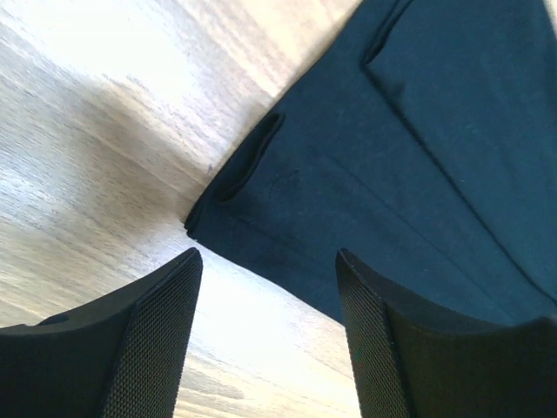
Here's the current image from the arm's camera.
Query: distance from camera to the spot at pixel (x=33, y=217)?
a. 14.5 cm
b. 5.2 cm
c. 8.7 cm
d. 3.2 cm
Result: a
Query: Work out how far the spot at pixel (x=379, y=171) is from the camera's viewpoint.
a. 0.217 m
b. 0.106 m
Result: a
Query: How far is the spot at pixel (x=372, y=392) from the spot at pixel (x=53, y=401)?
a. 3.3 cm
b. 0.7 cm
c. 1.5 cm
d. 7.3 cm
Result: d
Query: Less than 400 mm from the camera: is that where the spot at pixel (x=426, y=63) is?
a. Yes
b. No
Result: a
